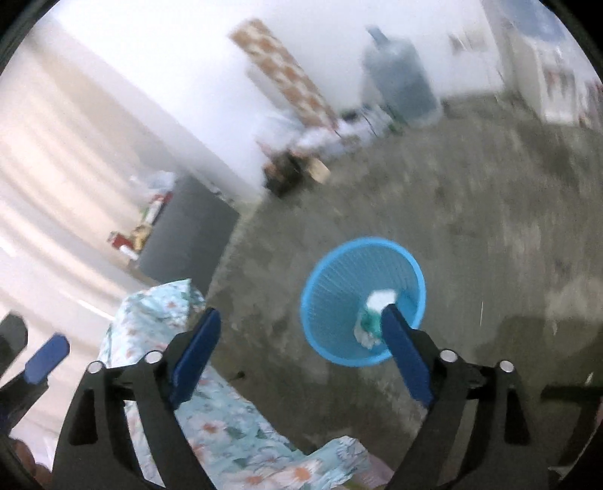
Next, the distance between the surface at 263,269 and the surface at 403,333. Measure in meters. 0.941m
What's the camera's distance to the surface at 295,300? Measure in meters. 0.812m
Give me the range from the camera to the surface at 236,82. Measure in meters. 1.179m
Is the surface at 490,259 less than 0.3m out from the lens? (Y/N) N
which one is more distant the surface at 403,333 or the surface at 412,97 The surface at 412,97
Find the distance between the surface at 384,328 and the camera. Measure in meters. 0.099m
